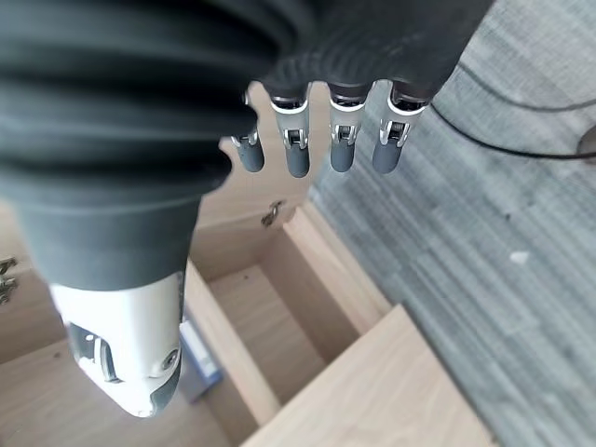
**Compute the depth of pixel (505, 110) in camera coordinates. Tell me briefly.**
Close to 21.7 inches.

**Which lies at a shorter distance from the camera: pixel (485, 389) or pixel (533, 32)? Tell me briefly.**
Closer: pixel (533, 32)

**Identify the one closer to the camera: pixel (318, 418) or pixel (157, 352). Answer in a sentence.**
Pixel (157, 352) is closer to the camera.

